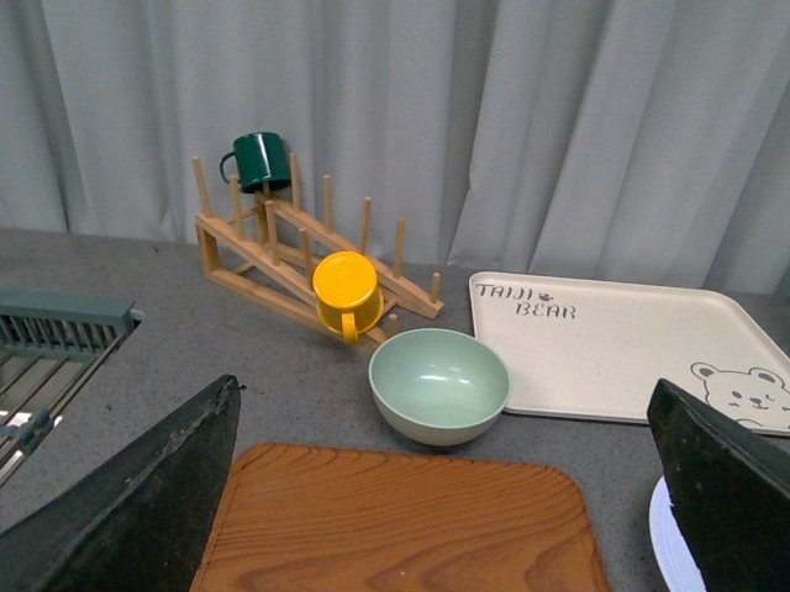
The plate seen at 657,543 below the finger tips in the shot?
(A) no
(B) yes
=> B
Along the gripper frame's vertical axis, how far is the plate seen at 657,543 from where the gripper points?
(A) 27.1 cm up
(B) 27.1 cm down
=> B
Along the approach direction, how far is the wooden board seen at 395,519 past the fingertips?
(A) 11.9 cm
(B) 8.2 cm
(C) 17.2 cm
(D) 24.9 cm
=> C
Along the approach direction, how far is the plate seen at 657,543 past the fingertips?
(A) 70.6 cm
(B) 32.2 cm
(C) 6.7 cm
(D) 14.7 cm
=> D
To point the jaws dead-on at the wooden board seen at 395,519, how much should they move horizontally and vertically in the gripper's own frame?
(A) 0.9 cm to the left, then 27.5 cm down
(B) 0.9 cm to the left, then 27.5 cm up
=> A
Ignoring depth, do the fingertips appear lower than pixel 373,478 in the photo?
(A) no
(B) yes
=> A
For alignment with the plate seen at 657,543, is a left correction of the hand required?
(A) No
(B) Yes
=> A
